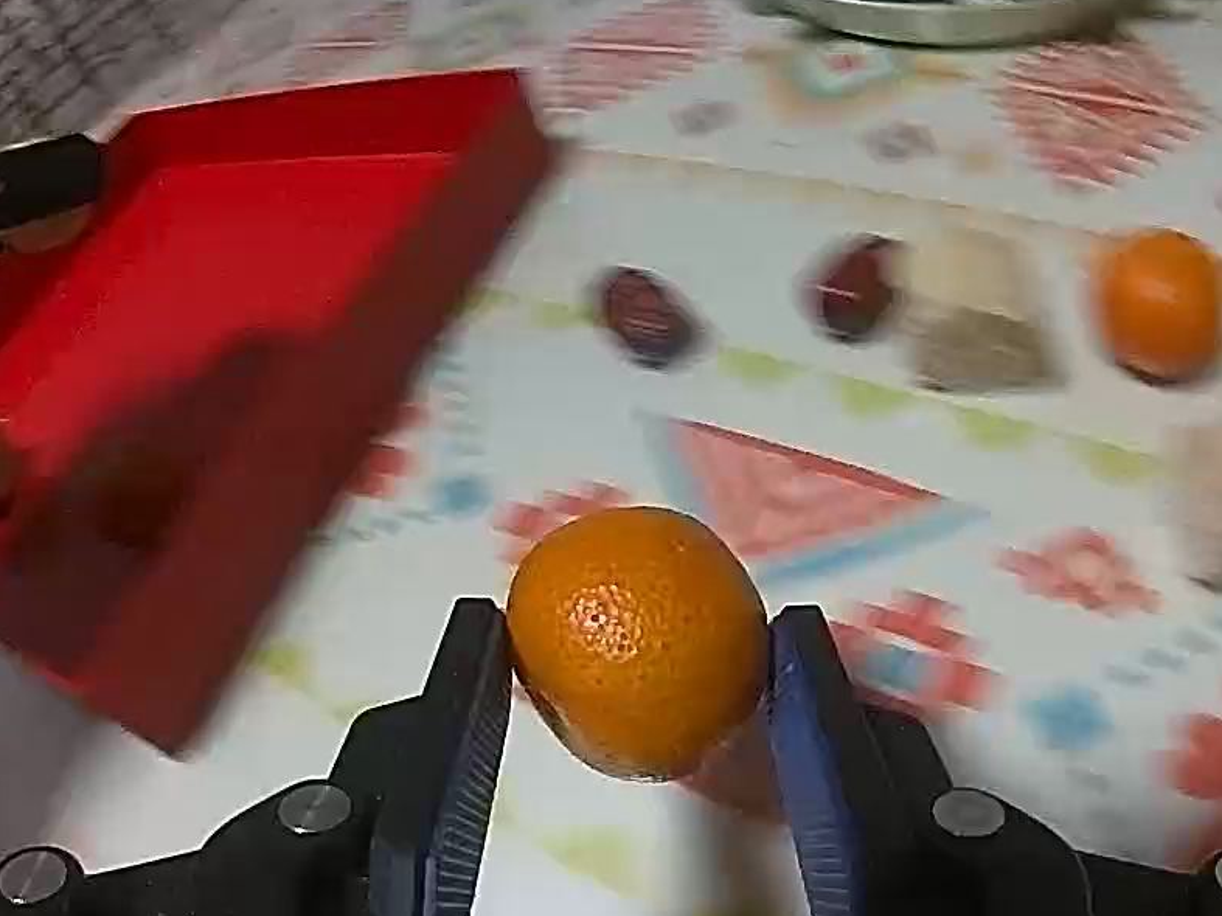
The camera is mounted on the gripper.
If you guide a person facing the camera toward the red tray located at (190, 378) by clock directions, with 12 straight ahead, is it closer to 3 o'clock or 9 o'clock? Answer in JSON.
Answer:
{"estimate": "3 o'clock"}
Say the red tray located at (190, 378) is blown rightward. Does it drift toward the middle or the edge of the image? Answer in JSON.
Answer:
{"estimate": "the middle"}
